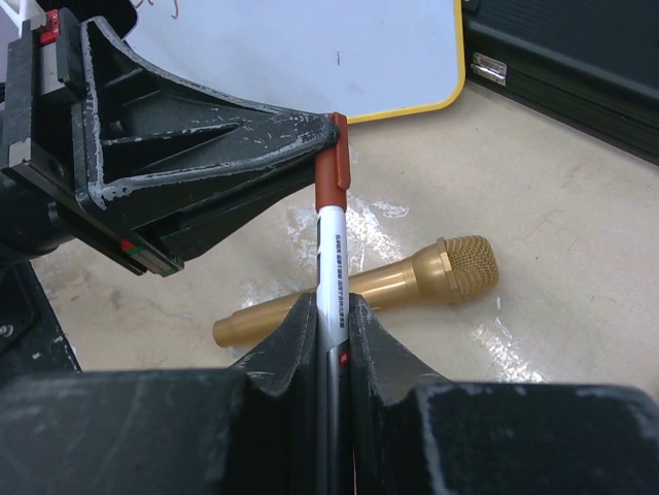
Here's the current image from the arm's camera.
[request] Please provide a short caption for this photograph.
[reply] Gripper holding a pen above a microphone
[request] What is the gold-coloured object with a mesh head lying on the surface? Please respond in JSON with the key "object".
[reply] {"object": "microphone"}
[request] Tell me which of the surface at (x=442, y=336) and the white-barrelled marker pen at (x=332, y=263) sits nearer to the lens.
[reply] white-barrelled marker pen at (x=332, y=263)
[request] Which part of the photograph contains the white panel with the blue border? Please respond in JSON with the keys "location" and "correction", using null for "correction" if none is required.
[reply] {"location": "top", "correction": "The border of the white panel is yellow, not blue."}
